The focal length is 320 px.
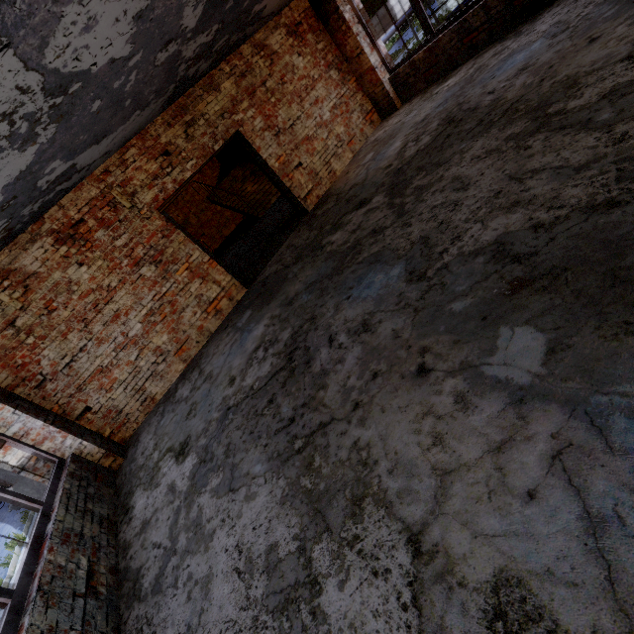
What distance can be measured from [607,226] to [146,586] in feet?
14.6

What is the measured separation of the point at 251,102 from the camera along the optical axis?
21.6ft

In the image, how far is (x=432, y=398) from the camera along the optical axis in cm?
203

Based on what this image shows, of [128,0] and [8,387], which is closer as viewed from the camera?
[128,0]

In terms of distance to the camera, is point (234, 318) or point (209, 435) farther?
point (234, 318)

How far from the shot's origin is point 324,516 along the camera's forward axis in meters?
2.01

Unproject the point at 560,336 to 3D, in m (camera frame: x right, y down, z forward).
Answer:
(1.34, 0.11, 1.74)

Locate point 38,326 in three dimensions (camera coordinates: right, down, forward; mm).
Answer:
(-4306, 145, 4895)

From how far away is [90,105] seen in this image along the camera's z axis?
11.6ft

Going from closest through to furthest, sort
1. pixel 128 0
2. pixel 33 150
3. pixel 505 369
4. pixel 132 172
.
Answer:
1. pixel 505 369
2. pixel 128 0
3. pixel 33 150
4. pixel 132 172

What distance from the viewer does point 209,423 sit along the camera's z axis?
390 cm

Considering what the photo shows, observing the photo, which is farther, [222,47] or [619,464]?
[222,47]

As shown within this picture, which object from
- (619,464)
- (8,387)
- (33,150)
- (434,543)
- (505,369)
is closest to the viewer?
(619,464)

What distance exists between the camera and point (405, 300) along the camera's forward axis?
286cm

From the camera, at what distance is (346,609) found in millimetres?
1588

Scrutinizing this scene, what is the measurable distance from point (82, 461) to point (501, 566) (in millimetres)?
5493

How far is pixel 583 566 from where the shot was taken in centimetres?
116

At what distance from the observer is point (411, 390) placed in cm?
218

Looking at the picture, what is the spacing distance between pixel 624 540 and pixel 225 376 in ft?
13.6

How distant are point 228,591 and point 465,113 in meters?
6.31

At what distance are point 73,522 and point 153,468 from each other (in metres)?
0.92

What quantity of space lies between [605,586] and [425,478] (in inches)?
29.9

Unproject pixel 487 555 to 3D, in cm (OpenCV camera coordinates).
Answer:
(73, 102, 136)
